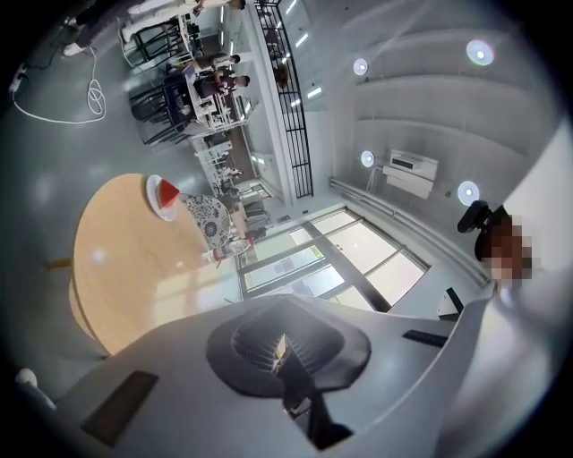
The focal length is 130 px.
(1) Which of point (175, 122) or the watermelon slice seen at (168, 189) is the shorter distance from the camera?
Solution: the watermelon slice seen at (168, 189)
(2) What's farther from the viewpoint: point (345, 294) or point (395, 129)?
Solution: point (395, 129)
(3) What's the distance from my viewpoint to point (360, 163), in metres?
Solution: around 4.49 m
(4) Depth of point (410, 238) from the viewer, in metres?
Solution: around 2.69 m
